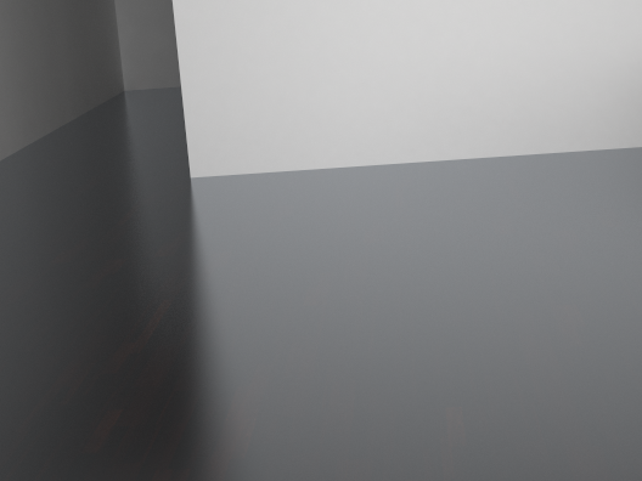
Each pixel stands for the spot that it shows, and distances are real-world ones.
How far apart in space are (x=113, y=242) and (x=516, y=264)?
180 centimetres

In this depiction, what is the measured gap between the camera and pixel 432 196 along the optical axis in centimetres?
502

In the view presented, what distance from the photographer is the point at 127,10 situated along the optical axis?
31.6ft

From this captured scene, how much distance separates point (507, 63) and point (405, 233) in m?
1.59

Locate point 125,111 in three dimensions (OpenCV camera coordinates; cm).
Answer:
(-156, -104, 857)

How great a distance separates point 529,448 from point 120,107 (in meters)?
6.75

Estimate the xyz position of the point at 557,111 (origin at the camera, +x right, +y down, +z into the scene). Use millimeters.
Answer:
(1262, -687, 5636)

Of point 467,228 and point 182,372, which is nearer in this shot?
point 182,372

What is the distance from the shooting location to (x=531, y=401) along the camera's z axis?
2838mm

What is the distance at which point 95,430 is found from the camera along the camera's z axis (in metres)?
2.92

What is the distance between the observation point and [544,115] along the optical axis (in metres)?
5.65

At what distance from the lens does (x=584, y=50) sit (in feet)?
18.2

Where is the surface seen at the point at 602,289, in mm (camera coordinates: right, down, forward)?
(940, 163, 3595)

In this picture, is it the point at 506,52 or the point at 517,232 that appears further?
the point at 506,52

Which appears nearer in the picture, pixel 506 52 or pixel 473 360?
pixel 473 360

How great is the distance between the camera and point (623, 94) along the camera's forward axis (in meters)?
5.59

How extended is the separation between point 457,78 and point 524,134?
0.47 metres

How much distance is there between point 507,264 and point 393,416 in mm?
1267

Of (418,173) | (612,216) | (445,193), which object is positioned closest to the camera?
(612,216)

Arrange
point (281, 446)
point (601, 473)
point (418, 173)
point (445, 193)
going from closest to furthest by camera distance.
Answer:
point (601, 473), point (281, 446), point (445, 193), point (418, 173)

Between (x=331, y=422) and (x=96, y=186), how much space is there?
3.38m

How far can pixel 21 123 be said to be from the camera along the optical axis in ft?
23.8

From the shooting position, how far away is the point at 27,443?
2.88m
